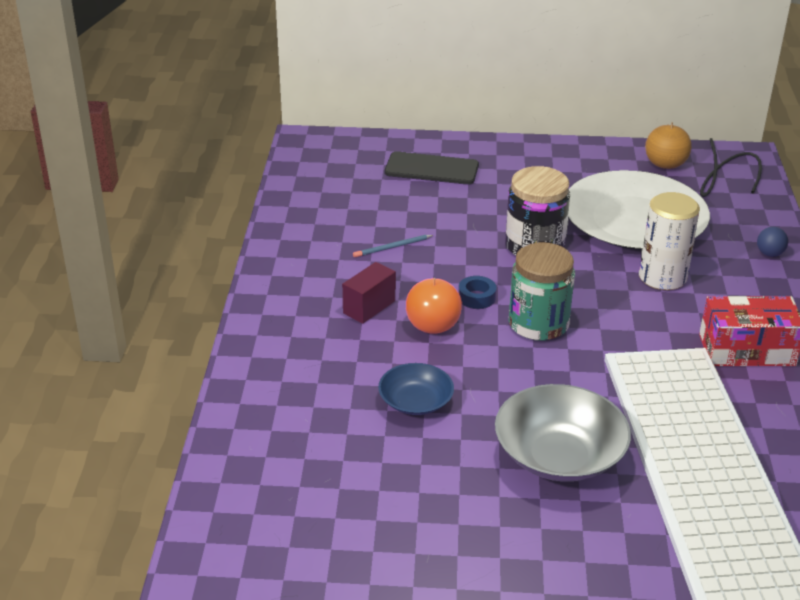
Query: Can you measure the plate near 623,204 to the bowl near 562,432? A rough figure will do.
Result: 0.5 m
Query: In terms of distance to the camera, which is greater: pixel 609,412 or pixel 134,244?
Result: Pixel 134,244
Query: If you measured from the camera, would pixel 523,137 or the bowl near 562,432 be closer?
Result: The bowl near 562,432
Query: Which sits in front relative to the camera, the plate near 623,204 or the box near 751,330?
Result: The box
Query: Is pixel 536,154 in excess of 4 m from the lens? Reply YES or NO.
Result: NO
